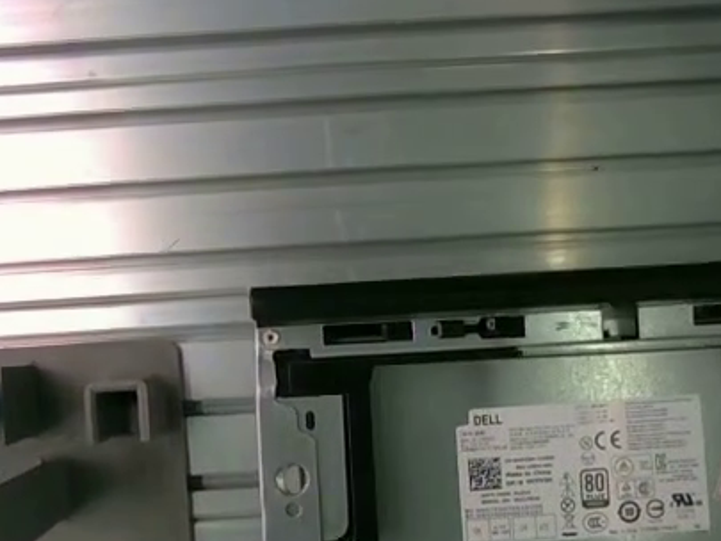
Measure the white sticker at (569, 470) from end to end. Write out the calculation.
Real span ≈ 7.6 cm
Endpoints: (460, 478), (704, 462)
Apparent span = √((704 − 460)² + (478 − 462)²) = 245 px
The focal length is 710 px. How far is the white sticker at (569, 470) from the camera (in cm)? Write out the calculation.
Depth = focal length × real span ÷ apparent span = 710 × 7.6 ÷ 245 = 22.0 cm
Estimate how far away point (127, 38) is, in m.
0.380
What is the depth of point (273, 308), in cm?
20.7
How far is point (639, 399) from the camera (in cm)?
21.7
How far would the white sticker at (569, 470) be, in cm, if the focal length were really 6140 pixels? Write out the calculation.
Depth = focal length × real span ÷ apparent span = 6140 × 7.6 ÷ 245 = 190.5 cm
